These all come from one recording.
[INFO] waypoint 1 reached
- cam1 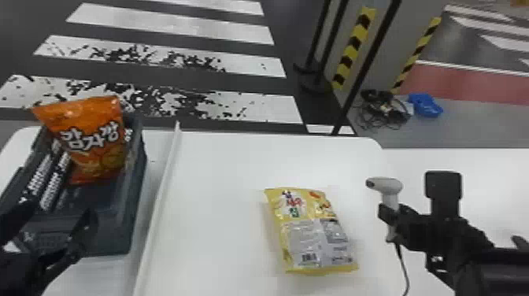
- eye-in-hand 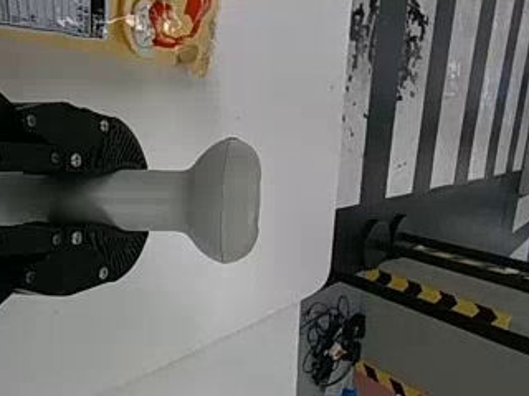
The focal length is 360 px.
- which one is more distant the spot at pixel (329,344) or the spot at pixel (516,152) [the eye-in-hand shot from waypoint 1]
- The spot at pixel (516,152).
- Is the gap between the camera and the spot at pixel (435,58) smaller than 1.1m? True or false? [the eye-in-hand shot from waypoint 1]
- False.
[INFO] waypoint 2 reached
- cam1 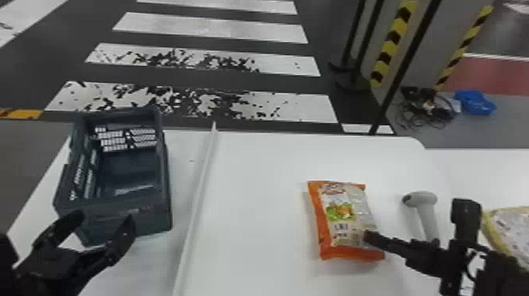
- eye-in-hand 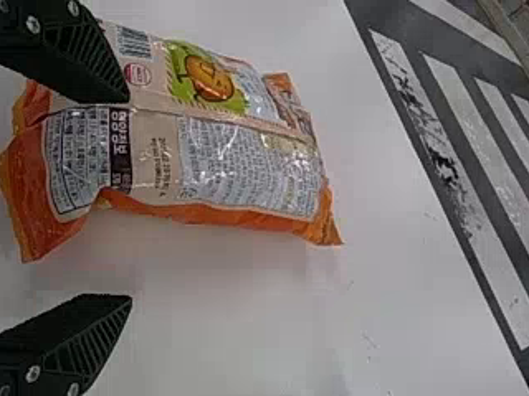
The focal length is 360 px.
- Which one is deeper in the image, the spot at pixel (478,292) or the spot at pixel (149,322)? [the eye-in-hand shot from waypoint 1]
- The spot at pixel (478,292).
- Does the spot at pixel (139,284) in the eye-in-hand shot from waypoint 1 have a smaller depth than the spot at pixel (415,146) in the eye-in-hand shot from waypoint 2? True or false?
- True.
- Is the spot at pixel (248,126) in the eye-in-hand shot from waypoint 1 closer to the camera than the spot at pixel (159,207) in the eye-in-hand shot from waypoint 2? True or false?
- False.
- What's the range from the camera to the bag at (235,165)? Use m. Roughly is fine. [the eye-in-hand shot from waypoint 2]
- Roughly 0.2m.
